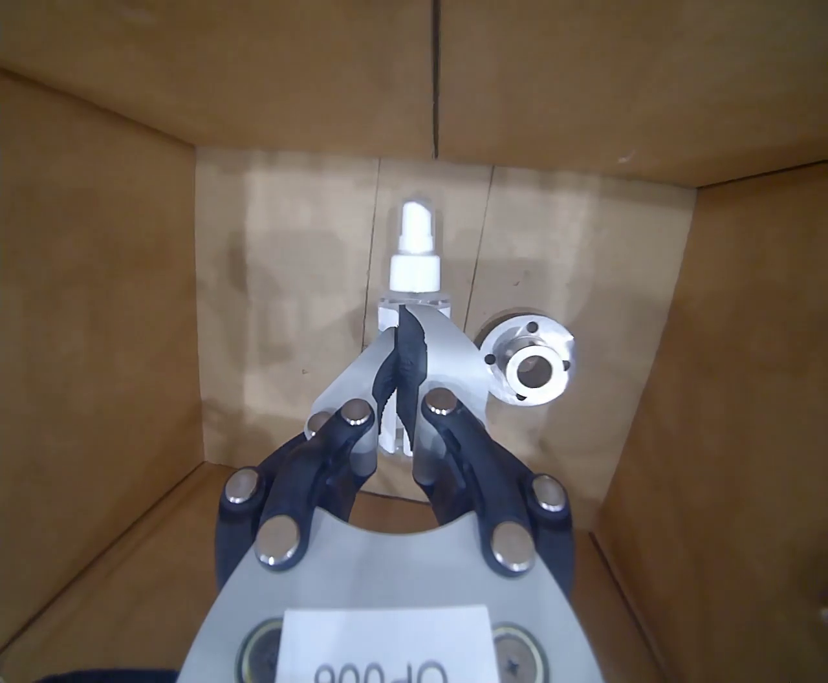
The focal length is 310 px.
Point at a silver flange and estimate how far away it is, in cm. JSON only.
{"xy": [527, 352], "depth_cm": 16.2}
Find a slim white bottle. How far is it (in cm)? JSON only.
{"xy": [415, 264], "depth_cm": 15.0}
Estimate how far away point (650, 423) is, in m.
0.173
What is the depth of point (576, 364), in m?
0.184
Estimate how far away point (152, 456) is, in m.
0.177
